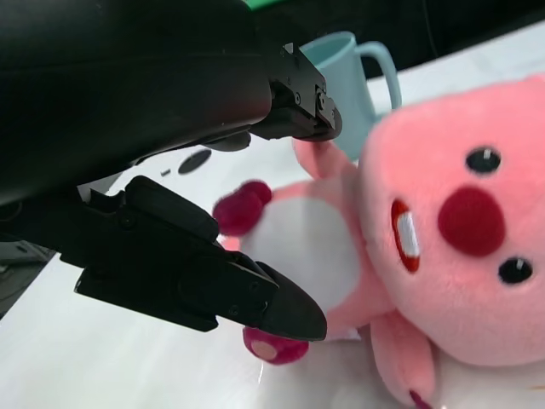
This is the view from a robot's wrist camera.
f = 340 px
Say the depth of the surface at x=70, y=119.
2.2 in
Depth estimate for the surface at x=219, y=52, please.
3.0 in
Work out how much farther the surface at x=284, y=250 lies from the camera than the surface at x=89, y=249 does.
3.1 in
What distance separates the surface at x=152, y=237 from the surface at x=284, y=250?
3.2 in
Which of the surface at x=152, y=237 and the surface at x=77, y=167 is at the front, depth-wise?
the surface at x=77, y=167
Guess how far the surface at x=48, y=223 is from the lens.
2.9 in
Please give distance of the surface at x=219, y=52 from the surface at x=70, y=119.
1.4 in
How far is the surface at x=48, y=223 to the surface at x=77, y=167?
0.9 in
